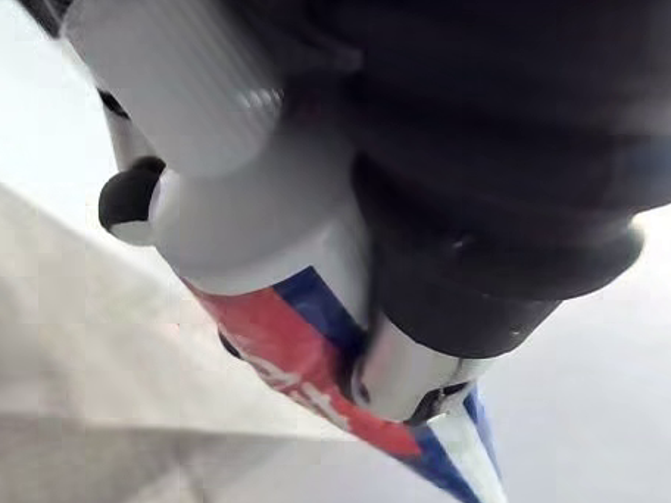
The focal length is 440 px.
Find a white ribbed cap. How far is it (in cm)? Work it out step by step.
Location: (150, 27)
Endpoints: (121, 102), (236, 23)
Span in the image = sqrt((236 - 121)^2 + (102 - 23)^2) = 140 px
True span: about 2.1 cm
Distance from the camera = focal length * true span / span in the image = 440 * 2.1 / 140 = 6.6 cm
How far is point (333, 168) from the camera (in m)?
0.07
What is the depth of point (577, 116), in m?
0.05
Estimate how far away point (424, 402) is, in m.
0.10
